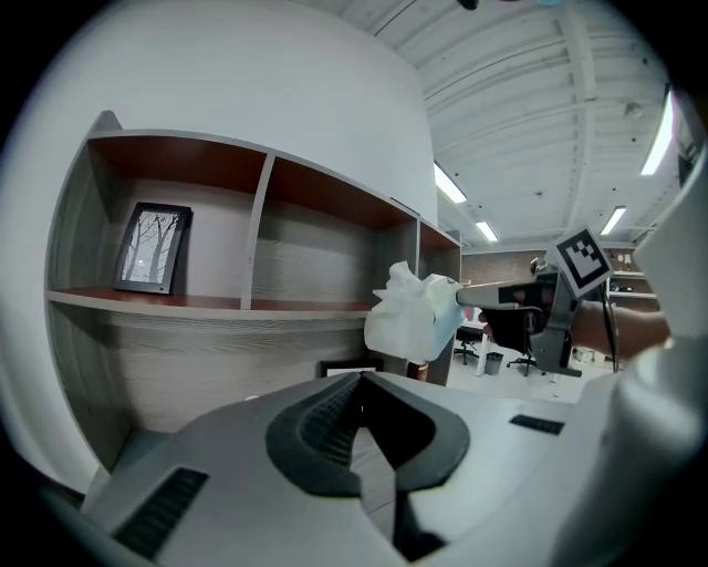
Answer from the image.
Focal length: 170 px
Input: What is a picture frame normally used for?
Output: It is used to hold and display a picture or photo.
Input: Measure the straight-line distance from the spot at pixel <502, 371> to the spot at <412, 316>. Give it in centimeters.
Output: Approx. 307.7cm
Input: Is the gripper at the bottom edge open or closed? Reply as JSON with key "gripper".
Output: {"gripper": "open"}
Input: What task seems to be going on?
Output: Someone seems to be wiping or tidying a shelf unit, using a gripper that holds a pale cloth or tissue.
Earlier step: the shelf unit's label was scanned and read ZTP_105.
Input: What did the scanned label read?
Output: ZTP_105
